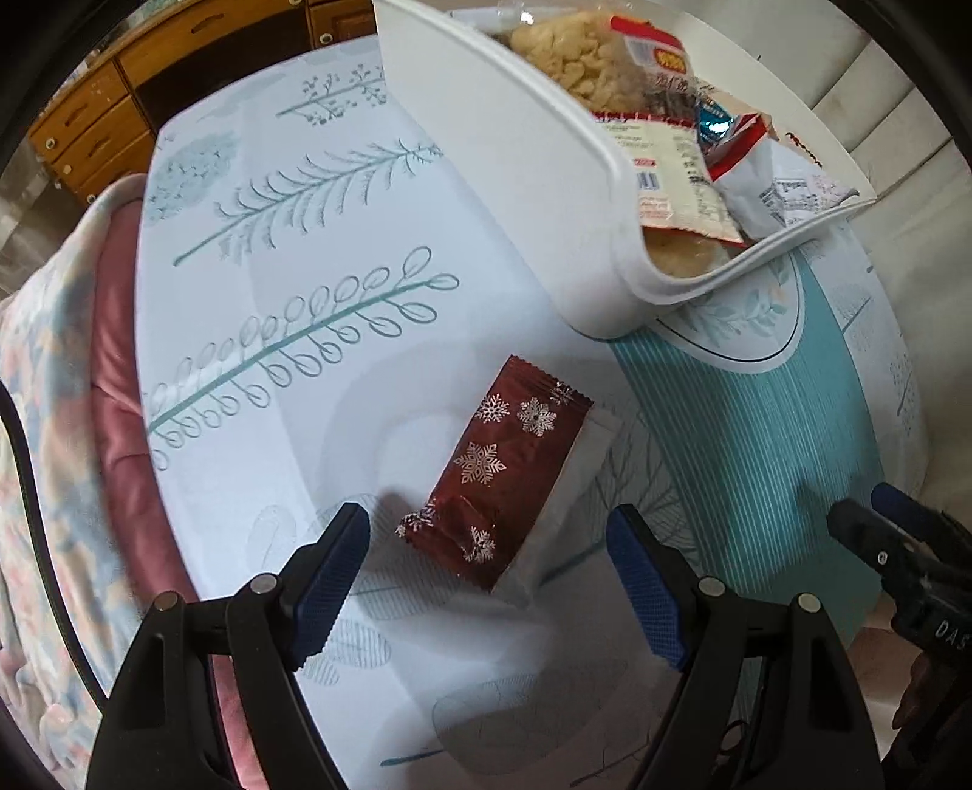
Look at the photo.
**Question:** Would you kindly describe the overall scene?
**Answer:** A table is covered with a white and teal cloth printed with leaves and branches, and a dark red packet decorated with white snowflakes lies on it between black gripper jaws with blue pads. An open white bin containing several packaged items stands at the far side of the table. Wooden drawers are visible in the background, and pink and multicoloured pastel fabric appears on the left.

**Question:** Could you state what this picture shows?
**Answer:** The picture shows a dark red packet with white snowflakes lying between the two jaws of a gripper, with a white bin of packaged items nearby.

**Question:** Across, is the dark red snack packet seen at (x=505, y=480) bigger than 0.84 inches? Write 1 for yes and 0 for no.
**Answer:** 1

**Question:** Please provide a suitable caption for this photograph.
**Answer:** A robotic gripper is positioned over a snowflake-patterned packet on a leaf-print tablecloth.

